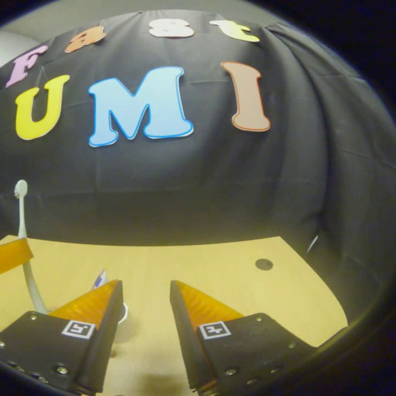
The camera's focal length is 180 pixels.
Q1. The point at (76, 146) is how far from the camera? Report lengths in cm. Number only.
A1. 47.5

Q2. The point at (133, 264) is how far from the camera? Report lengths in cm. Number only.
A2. 41.5

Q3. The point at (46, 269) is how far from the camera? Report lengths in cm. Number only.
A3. 30.7

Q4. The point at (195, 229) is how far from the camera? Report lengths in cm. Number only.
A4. 58.4

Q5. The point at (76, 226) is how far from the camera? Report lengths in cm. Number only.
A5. 53.6

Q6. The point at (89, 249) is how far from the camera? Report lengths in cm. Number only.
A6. 44.4

